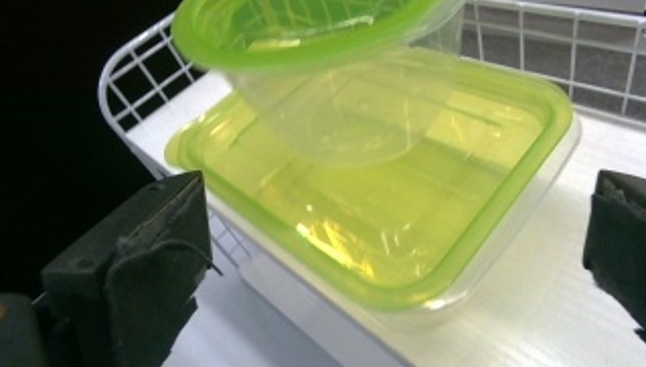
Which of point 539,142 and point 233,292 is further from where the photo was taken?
point 233,292

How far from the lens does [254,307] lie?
443 millimetres

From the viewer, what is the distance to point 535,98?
16.0cm

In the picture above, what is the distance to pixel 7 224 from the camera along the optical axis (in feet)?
3.77

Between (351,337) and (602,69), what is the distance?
141.8 centimetres

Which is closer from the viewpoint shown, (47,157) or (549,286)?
(549,286)

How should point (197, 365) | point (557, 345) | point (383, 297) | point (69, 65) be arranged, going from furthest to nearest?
point (69, 65), point (197, 365), point (557, 345), point (383, 297)

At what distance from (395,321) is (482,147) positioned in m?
0.08

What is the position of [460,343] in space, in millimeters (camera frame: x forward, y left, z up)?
(158, -50, -58)

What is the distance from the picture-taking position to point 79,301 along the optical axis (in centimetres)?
6.6

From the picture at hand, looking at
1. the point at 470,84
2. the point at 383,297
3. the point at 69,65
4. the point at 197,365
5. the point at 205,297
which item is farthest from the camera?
the point at 69,65

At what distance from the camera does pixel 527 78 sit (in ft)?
0.54

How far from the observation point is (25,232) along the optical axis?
1.18 meters

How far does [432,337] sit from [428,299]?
1.96 inches

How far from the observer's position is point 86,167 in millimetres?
1233

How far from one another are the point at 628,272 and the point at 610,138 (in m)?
0.14

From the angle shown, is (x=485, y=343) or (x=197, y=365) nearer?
(x=485, y=343)

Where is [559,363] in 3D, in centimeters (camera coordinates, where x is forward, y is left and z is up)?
(14.4, -8.0, -6.1)

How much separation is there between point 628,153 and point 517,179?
3.42 inches

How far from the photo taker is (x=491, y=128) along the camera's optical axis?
0.554 feet

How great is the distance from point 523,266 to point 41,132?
4.062 ft

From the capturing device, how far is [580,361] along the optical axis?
142 millimetres

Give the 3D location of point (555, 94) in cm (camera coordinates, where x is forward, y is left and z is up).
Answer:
(15.5, -8.7, 3.3)
